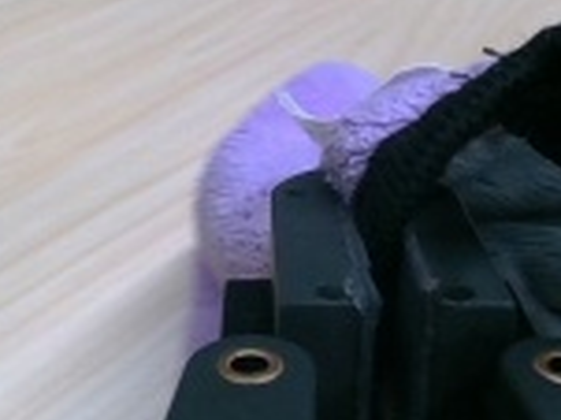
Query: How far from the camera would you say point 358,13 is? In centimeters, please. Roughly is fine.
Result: 44 cm, roughly.
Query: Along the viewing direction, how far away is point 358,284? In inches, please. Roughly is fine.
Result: Close to 3 in.
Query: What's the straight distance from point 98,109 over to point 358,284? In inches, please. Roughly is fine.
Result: approx 11 in
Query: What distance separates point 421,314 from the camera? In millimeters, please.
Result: It's 79 mm away.
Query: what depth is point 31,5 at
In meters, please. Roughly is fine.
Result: About 0.40 m from the camera.
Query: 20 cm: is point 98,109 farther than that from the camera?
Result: yes
